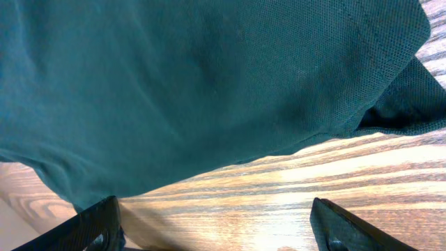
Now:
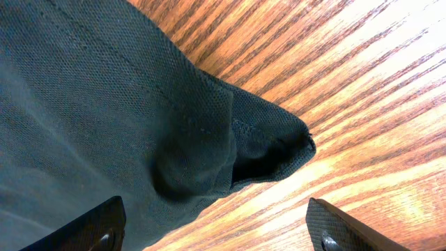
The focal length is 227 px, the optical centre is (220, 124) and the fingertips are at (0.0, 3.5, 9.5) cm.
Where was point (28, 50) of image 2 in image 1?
out of view
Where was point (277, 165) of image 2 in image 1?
[410, 124]
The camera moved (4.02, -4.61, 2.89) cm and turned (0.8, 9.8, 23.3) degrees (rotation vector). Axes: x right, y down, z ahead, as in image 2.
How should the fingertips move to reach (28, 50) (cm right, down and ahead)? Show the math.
Same point in image 1: out of view, so can't triangulate
Estimated depth: about 7.6 cm
Right of the camera = (x - centre x) * depth / focal length = (28 - 220) * 7.6 / 227 = -6.4 cm
Down from the camera = (y - centre y) * depth / focal length = (50 - 124) * 7.6 / 227 = -2.5 cm
Offset = (right, down, depth) - fingertips = (-6.4, -2.5, 7.6) - (0.0, 3.5, 9.5) = (-6.4, -6.0, -1.9) cm
Between the fingers? no
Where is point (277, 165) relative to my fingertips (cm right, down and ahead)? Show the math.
Same point in image 1: (410, 124)
Lens distortion: small
With the camera's turn undone = (410, 124) rotated by (-0.8, -9.8, -23.3) degrees = (340, 67)
Shift in y = 67 - 165 = -98 px
Pixels from centre = 67 - 124 = -57 px
Depth = (focal length * move down - pixels from centre * move ahead) / shift = (227 * (-4.61) - (-57) * 2.89) / (-98) = (-1046.47 - (-164.73)) / (-98) = -881.74 / (-98) = 9.0 cm
Right of the camera = (x - centre x) * depth / focal length = (277 - 220) * 9.0 / 227 = 2.3 cm
Down from the camera = (y - centre y) * depth / focal length = (165 - 124) * 9.0 / 227 = 1.6 cm
Offset = (right, down, depth) - fingertips = (2.3, 1.6, 9.0) - (0.0, 3.5, 9.5) = (2.3, -1.9, -0.5) cm
Between the fingers? no
